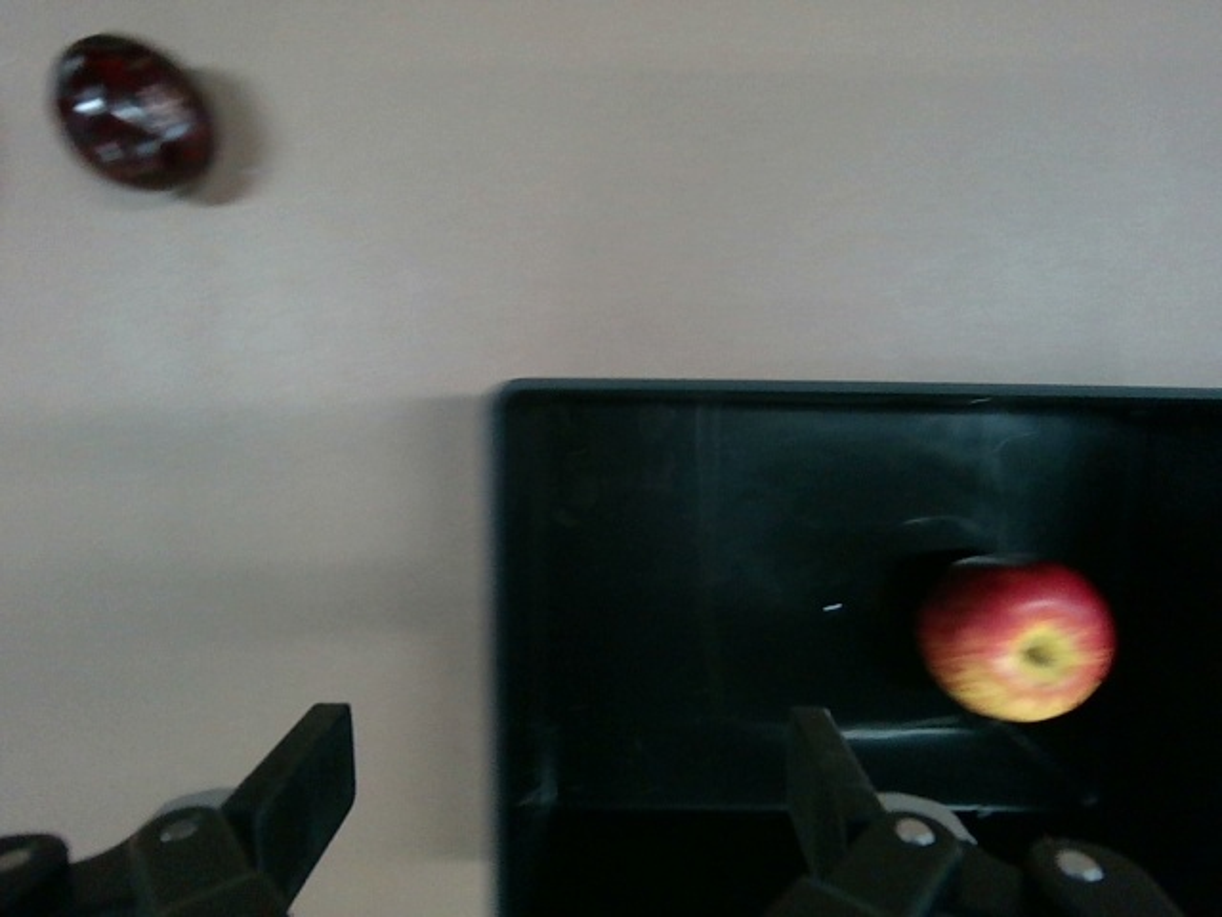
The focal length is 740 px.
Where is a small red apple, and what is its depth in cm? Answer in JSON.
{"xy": [1016, 639], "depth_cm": 31.2}
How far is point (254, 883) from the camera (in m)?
0.086
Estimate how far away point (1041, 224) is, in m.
0.352
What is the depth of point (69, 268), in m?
0.356
